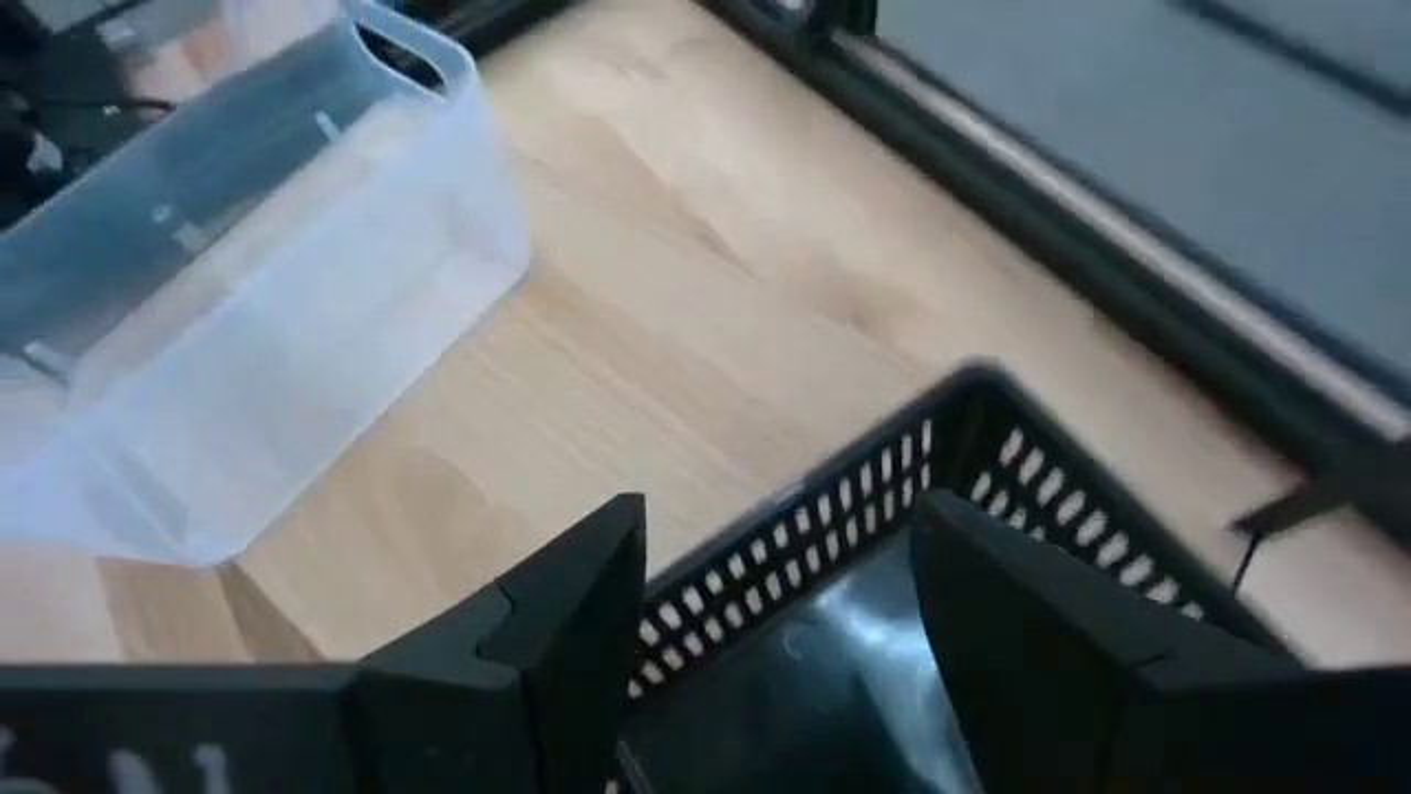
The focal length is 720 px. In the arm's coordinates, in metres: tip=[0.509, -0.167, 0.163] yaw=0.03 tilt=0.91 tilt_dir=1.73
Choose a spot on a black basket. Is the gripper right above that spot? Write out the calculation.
Black basket: pixel (973, 442)
Where the gripper would land: (819, 683)
Gap right in the image: about 0.052 m
Gap up in the image: about 0.057 m
Image right, in the arm's axes = (cos(yaw), sin(yaw)) = (cos(0.03), sin(0.03)) = (1.000, 0.030)
Image up, in the arm's axes = (-sin(yaw), cos(yaw)) = (-0.030, 1.000)
Move = gap right * image right + gap up * image up = 0.052 * (1.000, 0.030) + 0.057 * (-0.030, 1.000) = (0.050, 0.059) m
New position = tip + move = (0.509, -0.167) + (0.050, 0.059) = (0.559, -0.108) m
Distance to move = sqrt(0.050^2 + 0.059^2) = 0.077 m
Lined up (within 0.02 m)? 0.077 >= 0.02, so no
